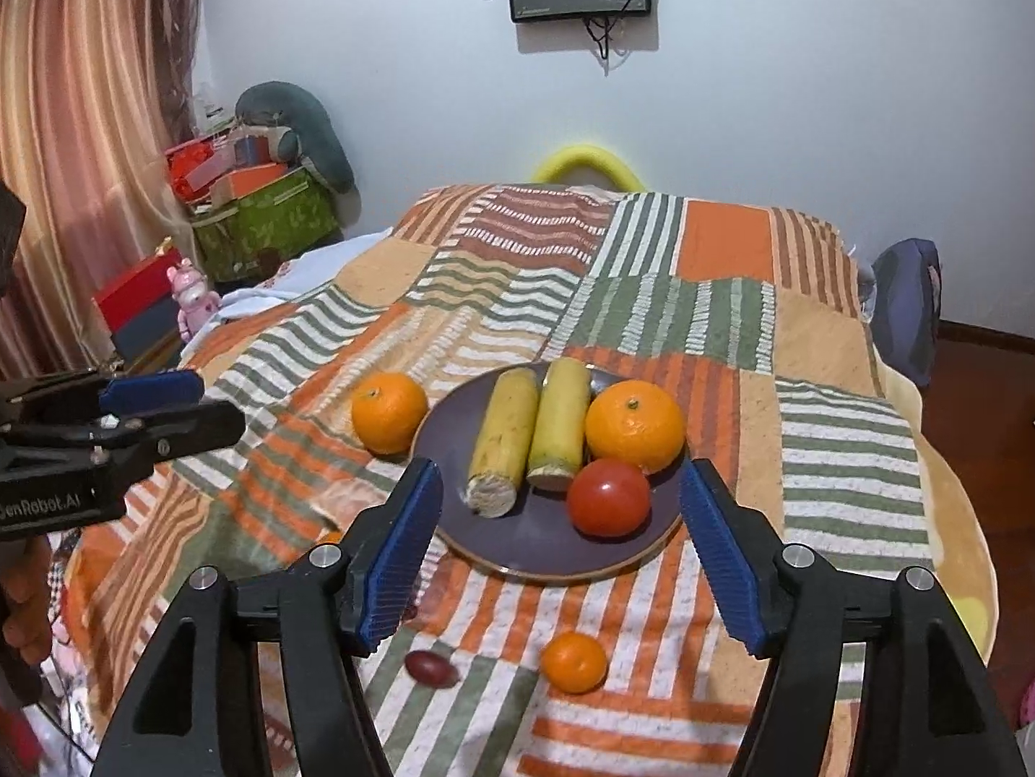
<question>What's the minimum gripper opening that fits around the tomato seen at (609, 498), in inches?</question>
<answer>1.9 inches</answer>
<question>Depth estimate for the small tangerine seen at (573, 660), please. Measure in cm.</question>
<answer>18.3 centimeters</answer>
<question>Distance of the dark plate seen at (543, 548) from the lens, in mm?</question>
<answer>247 millimeters</answer>
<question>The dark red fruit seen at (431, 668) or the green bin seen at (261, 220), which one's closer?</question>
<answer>the dark red fruit</answer>
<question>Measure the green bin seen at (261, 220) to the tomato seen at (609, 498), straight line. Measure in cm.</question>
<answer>150.5 centimeters</answer>
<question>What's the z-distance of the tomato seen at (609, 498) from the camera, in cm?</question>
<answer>23.8 centimeters</answer>
